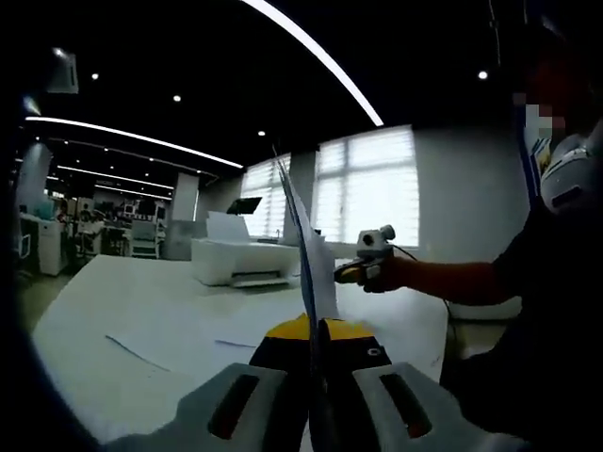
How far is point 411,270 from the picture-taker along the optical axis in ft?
1.332

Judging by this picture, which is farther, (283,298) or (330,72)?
(330,72)

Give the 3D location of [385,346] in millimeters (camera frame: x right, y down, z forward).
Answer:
(122, 208, 282)

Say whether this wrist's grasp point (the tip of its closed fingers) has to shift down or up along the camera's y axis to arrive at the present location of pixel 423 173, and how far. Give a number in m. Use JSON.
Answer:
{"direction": "up", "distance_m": 0.748}

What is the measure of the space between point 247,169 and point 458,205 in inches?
184.43

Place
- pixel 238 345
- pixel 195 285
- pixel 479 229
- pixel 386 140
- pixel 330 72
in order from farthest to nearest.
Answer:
pixel 386 140, pixel 479 229, pixel 330 72, pixel 195 285, pixel 238 345

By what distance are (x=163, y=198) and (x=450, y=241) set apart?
710.8cm

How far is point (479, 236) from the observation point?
1769mm

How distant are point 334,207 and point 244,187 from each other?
2717 millimetres

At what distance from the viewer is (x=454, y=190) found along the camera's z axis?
2.029 meters

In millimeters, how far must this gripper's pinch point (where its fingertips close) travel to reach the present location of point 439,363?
257

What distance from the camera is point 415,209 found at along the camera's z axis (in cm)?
236.0

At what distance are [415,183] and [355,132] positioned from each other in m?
1.335

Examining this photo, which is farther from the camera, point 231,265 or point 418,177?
point 418,177

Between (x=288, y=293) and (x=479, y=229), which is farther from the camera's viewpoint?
(x=479, y=229)

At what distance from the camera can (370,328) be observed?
0.363m

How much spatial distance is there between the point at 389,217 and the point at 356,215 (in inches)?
20.16

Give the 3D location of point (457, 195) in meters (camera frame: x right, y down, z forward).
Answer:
(1.781, -0.382, 2.002)

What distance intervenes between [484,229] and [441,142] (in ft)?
4.262

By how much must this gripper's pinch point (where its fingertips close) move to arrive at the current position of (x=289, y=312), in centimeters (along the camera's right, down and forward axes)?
(-5.9, 15.8, 32.0)

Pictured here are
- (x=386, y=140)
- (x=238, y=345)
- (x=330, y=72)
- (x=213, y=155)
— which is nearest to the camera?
(x=238, y=345)

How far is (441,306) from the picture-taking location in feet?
1.538

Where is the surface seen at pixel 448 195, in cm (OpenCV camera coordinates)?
(168.6, -38.4, 207.3)

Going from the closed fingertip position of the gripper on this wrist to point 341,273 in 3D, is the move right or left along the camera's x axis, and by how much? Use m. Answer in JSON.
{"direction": "right", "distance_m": 0.058}

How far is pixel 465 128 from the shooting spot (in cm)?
191.4

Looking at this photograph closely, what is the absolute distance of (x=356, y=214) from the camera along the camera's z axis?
2.883m

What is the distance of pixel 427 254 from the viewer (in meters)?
2.179
